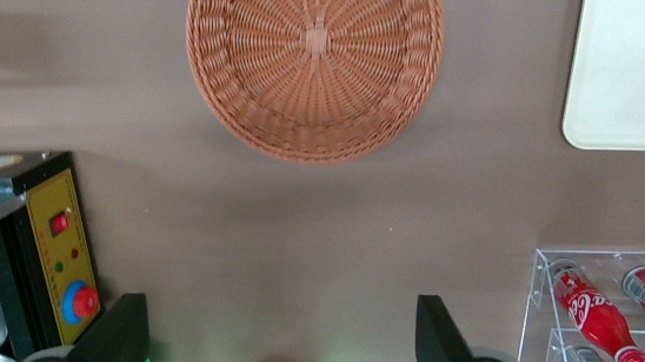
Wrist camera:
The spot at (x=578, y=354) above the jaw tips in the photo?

No.

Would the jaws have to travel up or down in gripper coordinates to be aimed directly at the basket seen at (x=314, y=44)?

Move the gripper up.

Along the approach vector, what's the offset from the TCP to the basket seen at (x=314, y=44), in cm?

About 42cm, forward only.

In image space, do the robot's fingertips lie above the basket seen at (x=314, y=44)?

No.

